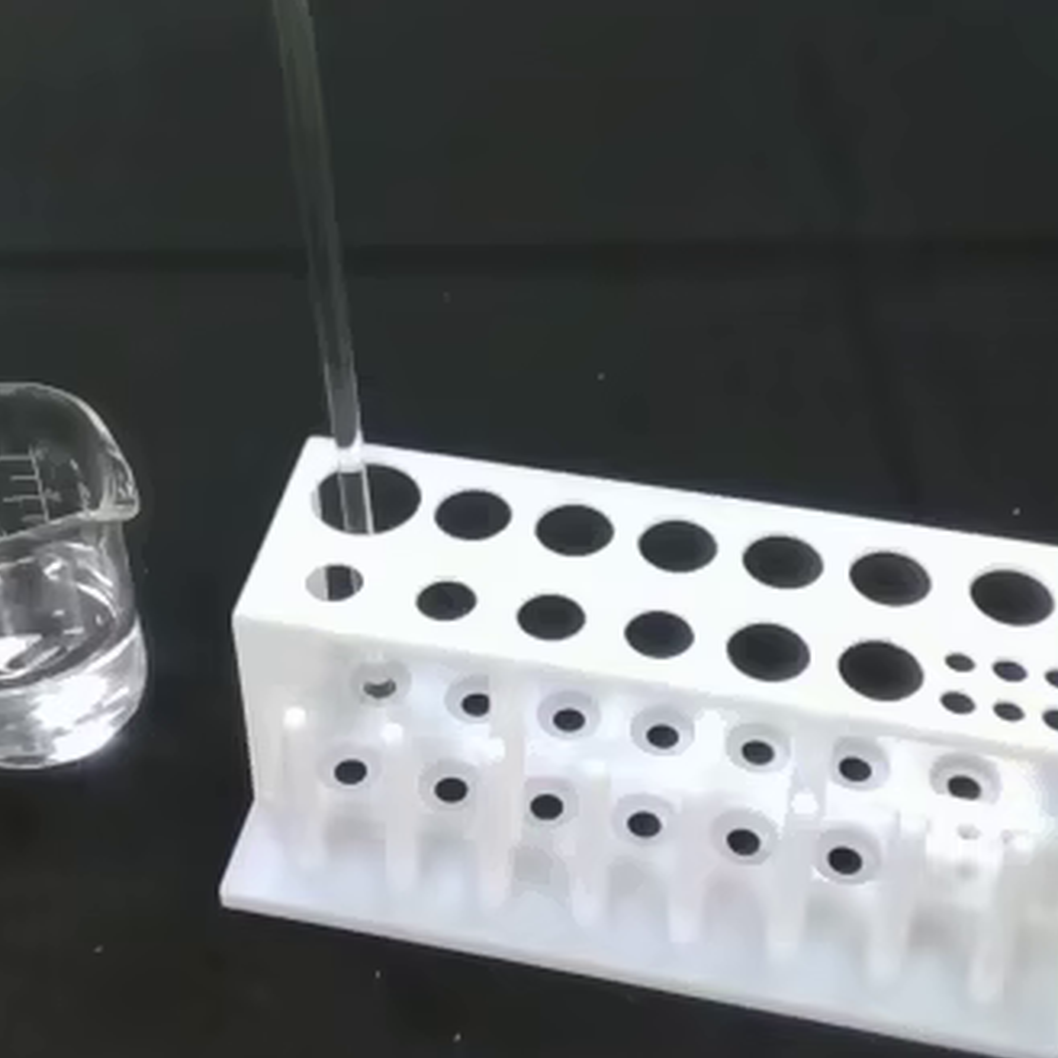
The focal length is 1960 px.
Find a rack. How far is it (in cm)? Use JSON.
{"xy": [699, 731], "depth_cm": 50.0}
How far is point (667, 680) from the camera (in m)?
0.492
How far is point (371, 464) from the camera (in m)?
0.559
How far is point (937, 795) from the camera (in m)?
0.494
